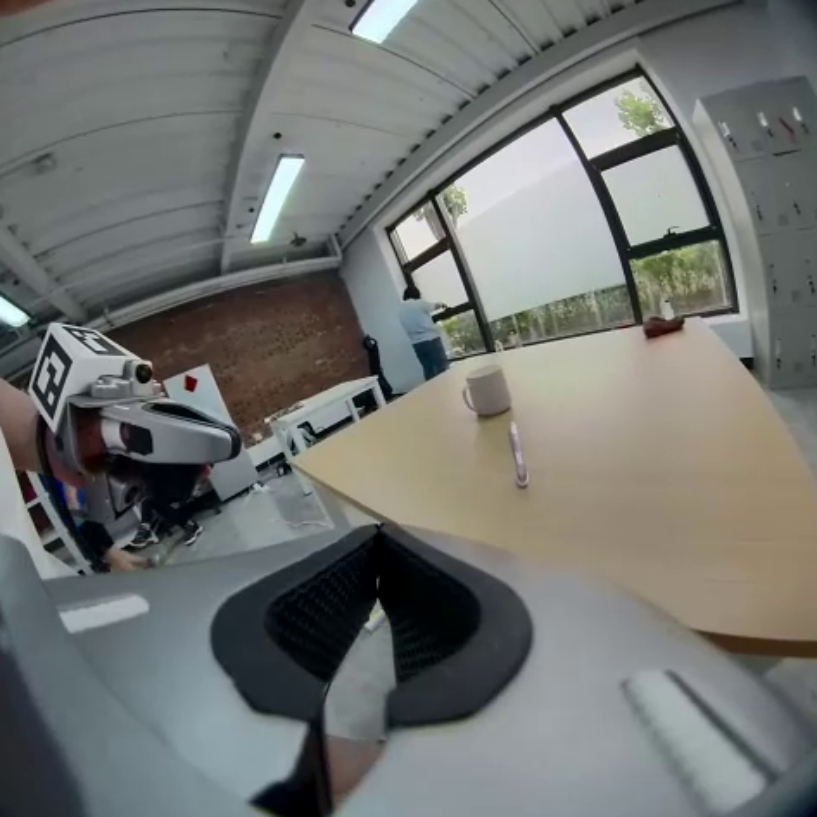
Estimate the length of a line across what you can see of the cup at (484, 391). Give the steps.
Real span ≈ 8.9 cm
Endpoints: (465, 398), (506, 385)
Span in pixels = √((506 − 465)² + (398 − 385)²) = 43 px
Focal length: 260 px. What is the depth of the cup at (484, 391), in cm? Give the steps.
Depth = focal length × real span ÷ span in pixels = 260 × 8.9 ÷ 43 = 53.8 cm
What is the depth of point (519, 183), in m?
1.938
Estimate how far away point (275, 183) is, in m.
1.589
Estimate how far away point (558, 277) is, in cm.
211.1
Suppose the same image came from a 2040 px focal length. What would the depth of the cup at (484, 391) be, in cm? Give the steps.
Depth = focal length × real span ÷ span in pixels = 2040 × 8.9 ÷ 43 = 422.2 cm
